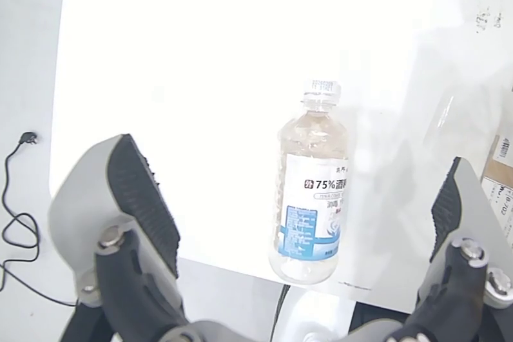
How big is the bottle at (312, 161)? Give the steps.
Actual span ≈ 18.4 cm
Edges: (302, 286), (320, 79)
Apparent span = √((320 - 302)² + (286 - 79)²) = 208 px
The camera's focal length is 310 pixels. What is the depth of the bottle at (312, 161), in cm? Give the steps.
Distance = focal length × actual span / apparent span = 310 × 18.4 / 208 = 27.4 cm
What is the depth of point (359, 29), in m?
0.290
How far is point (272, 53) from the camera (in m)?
0.300
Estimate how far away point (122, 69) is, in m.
0.315
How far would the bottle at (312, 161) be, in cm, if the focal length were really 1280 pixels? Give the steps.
Distance = focal length × actual span / apparent span = 1280 × 18.4 / 208 = 113.2 cm
